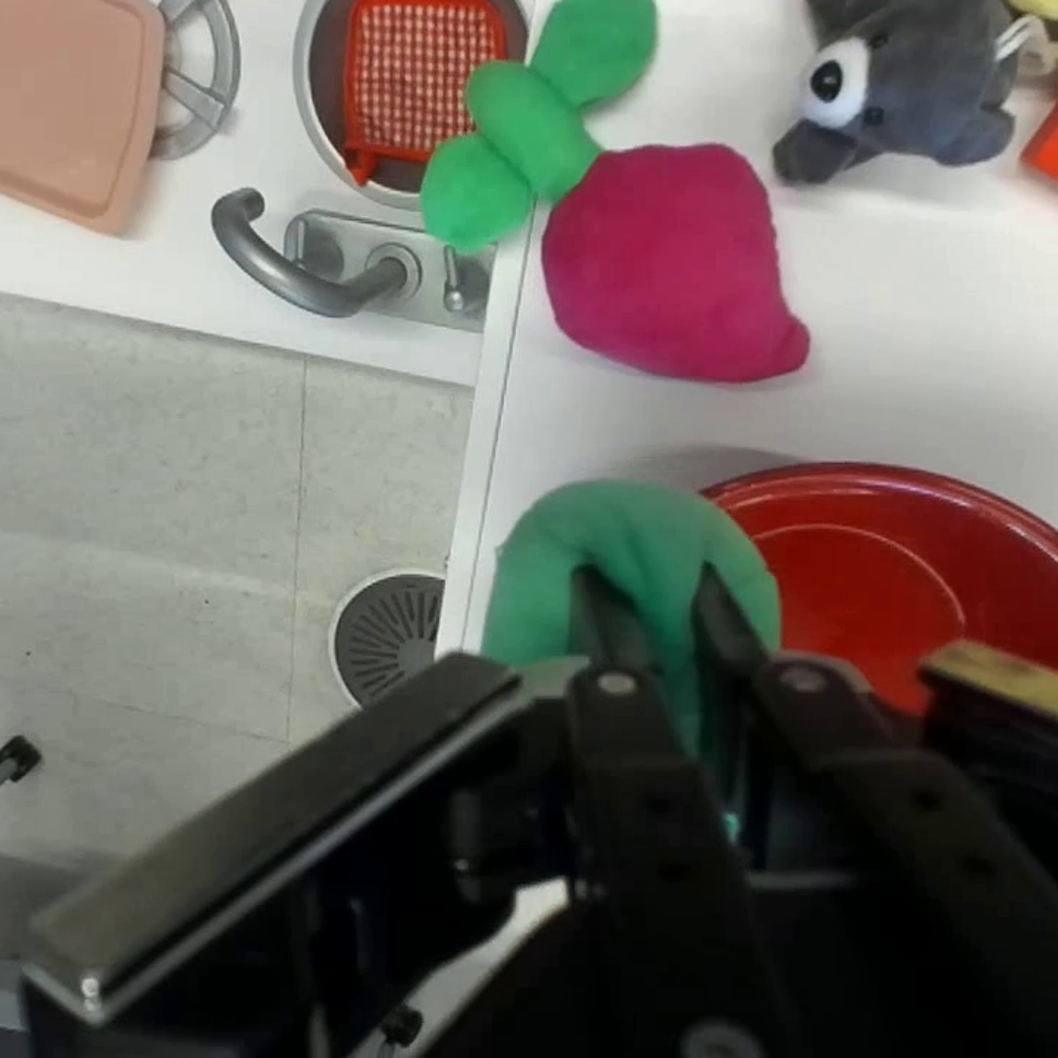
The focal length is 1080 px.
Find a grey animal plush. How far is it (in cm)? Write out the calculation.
Pixel: (910, 71)
Endpoints: (803, 91), (1010, 91)
Apparent span = 1010 - 803 = 207 px
Actual span ~ 4.3 cm
Depth = focal length * actual span / apparent span = 1080 * 4.3 / 207 = 22.4 cm
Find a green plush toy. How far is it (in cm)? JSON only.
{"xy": [641, 531], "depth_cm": 17.3}
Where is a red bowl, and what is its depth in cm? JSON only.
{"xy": [916, 563], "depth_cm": 32.6}
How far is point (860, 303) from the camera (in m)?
0.303
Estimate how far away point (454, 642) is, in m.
0.375
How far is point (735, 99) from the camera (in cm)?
29.2
